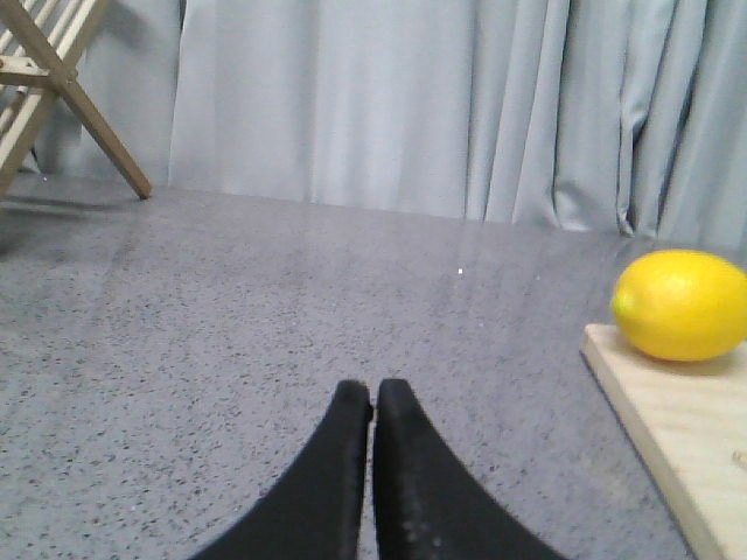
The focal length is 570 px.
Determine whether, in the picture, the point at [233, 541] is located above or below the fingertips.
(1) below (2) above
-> (1)
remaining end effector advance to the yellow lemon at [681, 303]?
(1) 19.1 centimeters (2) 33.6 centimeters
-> (1)
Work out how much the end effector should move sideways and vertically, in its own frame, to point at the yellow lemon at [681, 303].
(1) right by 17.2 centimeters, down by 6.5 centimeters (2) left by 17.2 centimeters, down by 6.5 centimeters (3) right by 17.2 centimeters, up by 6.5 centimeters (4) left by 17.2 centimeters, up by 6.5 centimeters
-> (1)
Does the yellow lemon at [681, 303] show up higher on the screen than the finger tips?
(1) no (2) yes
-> (2)
